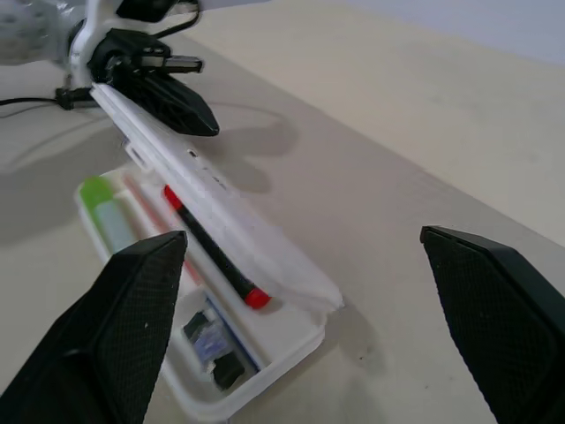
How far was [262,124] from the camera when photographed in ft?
1.20

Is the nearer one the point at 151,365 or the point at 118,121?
the point at 151,365

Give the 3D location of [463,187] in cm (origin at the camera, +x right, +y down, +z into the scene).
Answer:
(16.3, -2.1, 30.4)

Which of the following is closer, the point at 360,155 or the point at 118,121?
the point at 118,121

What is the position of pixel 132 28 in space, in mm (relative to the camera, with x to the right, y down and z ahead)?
(-106, -133, 252)

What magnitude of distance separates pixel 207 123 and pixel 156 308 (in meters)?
0.19

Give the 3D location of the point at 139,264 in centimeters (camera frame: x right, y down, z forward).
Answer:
(-2.9, 1.1, 7.2)

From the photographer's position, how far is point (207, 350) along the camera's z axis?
0.17m

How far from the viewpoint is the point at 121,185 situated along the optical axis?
0.846 ft

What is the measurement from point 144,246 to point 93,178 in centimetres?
18.7

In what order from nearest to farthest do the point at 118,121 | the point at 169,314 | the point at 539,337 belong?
the point at 539,337, the point at 169,314, the point at 118,121

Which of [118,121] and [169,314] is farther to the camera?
[118,121]

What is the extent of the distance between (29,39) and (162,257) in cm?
28.0

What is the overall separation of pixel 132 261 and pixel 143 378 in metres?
0.02

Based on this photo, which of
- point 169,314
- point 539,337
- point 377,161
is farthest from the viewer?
point 377,161

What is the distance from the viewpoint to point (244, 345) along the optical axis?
17.8 centimetres

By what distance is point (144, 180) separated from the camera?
10.36 inches

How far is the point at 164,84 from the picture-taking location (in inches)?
9.85

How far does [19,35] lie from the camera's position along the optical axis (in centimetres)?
25.9

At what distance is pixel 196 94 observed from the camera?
256 mm

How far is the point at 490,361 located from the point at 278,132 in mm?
307

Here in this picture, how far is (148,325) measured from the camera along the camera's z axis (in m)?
0.07

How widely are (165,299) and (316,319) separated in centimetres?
13.1
